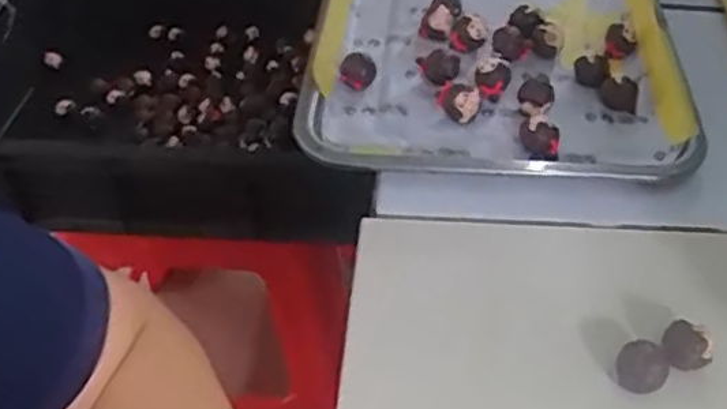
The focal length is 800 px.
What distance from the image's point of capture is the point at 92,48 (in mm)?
1112

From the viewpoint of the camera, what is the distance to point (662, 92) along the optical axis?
619 mm

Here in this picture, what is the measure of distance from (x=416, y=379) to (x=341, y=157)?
0.474ft

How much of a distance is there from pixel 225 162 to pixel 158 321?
15.78 inches

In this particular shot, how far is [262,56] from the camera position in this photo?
3.573 ft

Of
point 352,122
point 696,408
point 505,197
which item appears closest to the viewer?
point 696,408

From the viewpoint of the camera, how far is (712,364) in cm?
39.6

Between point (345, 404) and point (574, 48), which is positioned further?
point (574, 48)

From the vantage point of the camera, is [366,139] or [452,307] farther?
[366,139]

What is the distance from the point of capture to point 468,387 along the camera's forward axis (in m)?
0.410

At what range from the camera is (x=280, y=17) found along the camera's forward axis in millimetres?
1099

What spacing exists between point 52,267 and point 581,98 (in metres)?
0.369

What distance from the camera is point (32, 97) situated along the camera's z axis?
42.25 inches

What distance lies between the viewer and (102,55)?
111.0 centimetres

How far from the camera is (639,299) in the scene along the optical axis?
435 millimetres

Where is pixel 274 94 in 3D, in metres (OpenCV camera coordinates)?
(-0.110, -0.138, 1.008)

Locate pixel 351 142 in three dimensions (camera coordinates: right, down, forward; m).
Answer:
(-0.008, -0.040, 0.519)

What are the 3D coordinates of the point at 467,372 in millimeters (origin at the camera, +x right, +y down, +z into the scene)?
(54, 86, 414)

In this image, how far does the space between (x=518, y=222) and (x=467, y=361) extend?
100 mm

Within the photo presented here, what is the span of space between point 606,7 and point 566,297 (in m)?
0.322

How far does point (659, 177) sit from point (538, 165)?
75mm

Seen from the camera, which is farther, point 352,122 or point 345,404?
point 352,122

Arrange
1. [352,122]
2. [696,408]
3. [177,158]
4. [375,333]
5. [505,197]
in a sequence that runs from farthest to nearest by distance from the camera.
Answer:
[177,158] → [352,122] → [505,197] → [375,333] → [696,408]
